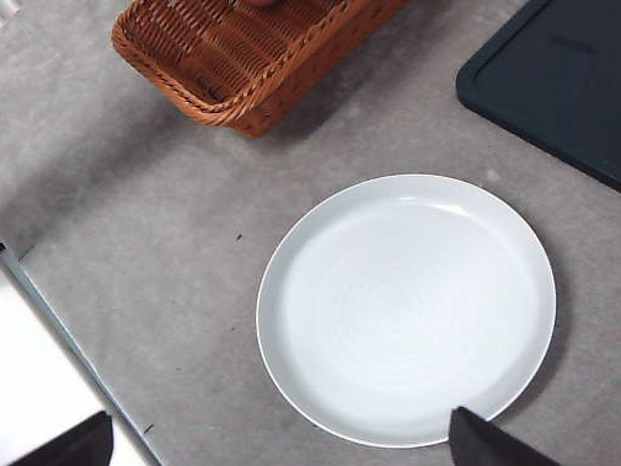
[request] Tell me how much farther the gripper must advance to line up with the plate at (x=407, y=306). Answer in inches. Digits only.
[reply] 9.1
[request] Does the robot need to move its hand up or down, as its camera sees things, to point at the black tray at (x=571, y=74)?
[reply] up
[request] In order to align with the black tray at (x=571, y=74), should the arm translate left or right?
[reply] right
[request] Sideways adjustment for the plate at (x=407, y=306)? Answer in inches. Digits only. Count right as positive.
[reply] +3.2
[request] camera to the black tray at (x=571, y=74) distance pls
Answer in inches. Digits only.
[reply] 15.3
